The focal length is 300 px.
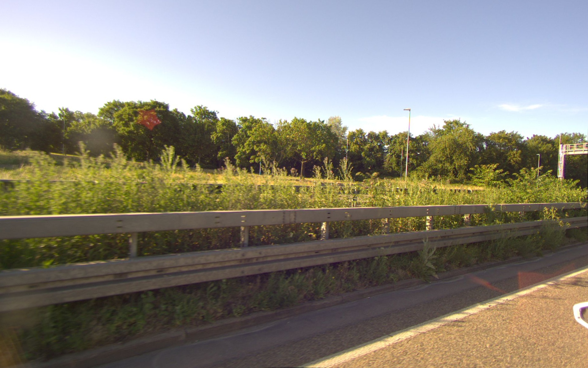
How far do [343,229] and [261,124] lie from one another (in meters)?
56.4

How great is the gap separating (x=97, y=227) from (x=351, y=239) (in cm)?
315

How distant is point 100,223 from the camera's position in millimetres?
2948

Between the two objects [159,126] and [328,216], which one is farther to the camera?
[159,126]

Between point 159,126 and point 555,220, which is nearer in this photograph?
point 555,220

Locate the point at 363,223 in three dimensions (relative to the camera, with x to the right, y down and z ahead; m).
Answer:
(1.26, 0.67, 5.68)

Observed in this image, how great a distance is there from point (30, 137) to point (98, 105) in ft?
101

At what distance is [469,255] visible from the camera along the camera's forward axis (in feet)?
19.4

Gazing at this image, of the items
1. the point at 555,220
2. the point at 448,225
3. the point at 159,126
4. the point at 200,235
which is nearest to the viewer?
the point at 200,235

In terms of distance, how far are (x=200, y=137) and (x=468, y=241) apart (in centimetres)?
6341

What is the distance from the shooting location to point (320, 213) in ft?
14.2

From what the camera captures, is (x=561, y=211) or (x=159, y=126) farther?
(x=159, y=126)

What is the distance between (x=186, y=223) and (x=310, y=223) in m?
2.06

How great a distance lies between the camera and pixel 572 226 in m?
9.49

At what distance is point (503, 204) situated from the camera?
735cm

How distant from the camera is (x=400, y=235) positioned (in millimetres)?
4988

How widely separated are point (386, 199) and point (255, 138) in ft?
177

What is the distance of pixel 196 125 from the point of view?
212 ft

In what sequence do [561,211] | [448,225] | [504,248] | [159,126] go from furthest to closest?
[159,126], [561,211], [504,248], [448,225]

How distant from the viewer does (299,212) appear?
13.7ft

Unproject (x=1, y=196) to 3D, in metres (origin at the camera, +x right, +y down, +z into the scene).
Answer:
(-3.54, 0.11, 3.63)

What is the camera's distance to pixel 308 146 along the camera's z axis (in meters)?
70.7

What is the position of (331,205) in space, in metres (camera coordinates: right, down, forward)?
(0.56, 0.29, 4.78)
